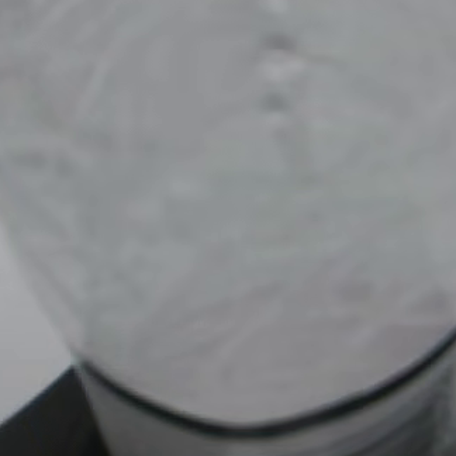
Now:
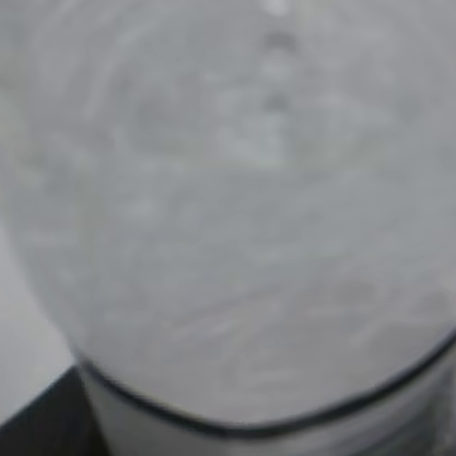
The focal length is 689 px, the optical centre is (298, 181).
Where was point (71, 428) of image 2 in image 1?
on the gripper
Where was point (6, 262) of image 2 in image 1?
out of view
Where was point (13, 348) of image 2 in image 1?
out of view
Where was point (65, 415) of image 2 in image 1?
on the gripper
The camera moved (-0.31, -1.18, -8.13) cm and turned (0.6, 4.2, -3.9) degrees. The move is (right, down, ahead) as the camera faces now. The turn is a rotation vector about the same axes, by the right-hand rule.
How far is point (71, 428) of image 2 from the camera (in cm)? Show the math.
In image 1: it moves with the camera, so can't triangulate
Estimated depth ≈ 7.9 cm
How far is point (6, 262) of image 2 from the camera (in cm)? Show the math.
In image 1: out of view, so can't triangulate
Estimated depth ≈ 36.4 cm
